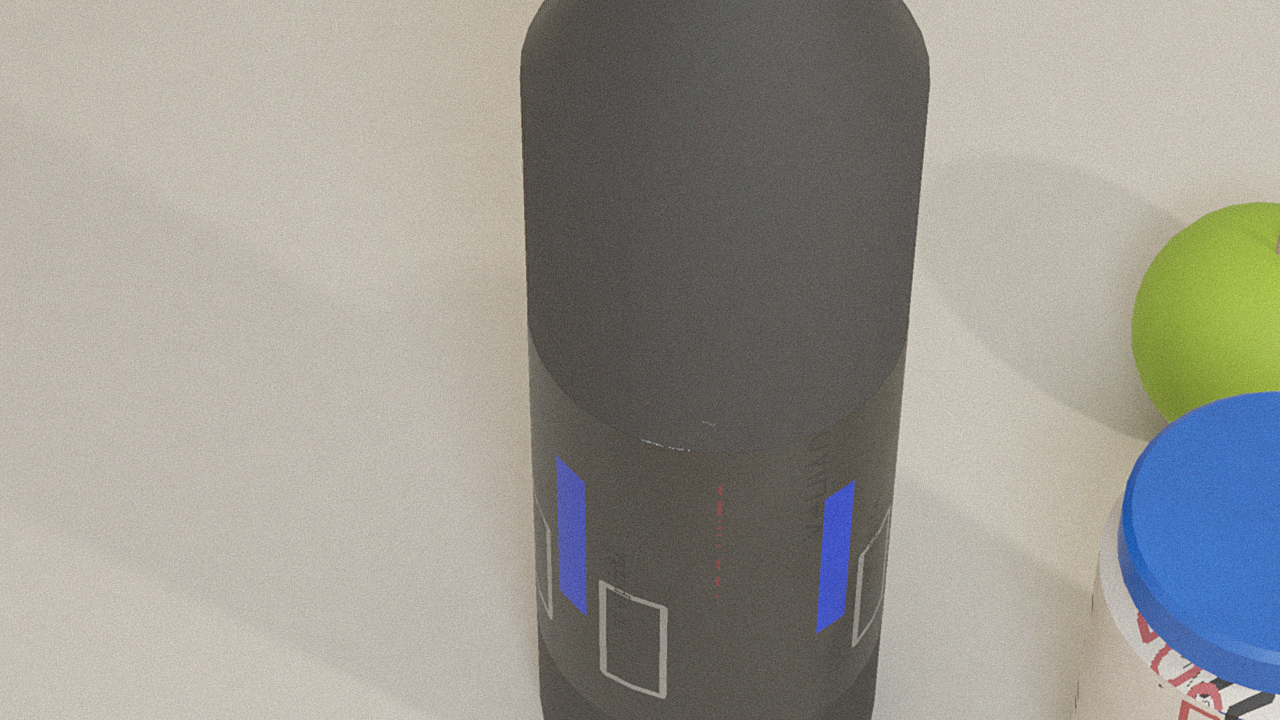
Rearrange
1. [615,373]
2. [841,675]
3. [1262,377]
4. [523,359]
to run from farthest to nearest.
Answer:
1. [523,359]
2. [1262,377]
3. [841,675]
4. [615,373]

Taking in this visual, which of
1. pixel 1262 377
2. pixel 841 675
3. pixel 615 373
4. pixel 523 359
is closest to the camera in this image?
pixel 615 373

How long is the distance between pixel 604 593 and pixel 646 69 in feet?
0.552

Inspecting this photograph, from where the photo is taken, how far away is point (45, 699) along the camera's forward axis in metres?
0.967

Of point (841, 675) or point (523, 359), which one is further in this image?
point (523, 359)

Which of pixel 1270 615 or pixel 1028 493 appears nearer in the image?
pixel 1270 615

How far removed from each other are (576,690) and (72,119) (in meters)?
0.281

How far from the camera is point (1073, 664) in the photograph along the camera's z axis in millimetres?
975

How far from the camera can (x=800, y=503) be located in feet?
2.767

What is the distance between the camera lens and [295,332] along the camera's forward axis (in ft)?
3.436

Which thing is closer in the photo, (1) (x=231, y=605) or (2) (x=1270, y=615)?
(2) (x=1270, y=615)

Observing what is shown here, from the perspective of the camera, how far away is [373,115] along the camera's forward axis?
43.36 inches

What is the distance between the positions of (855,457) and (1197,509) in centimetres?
7.8

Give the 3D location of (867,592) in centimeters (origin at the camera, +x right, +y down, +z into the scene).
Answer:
(5.5, 5.7, 89.9)

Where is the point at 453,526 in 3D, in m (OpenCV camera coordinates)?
(-0.051, 0.045, 1.003)

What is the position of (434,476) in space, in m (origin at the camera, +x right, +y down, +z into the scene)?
(-0.056, 0.032, 1.014)

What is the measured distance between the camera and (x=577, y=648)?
2.974ft

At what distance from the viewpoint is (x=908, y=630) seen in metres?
0.982

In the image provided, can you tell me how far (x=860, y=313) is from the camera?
0.804 metres

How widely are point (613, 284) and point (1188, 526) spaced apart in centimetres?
14.6

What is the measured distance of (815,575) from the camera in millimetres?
869

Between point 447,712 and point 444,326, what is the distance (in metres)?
0.132

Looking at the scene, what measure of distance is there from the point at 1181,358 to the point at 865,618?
13.2cm
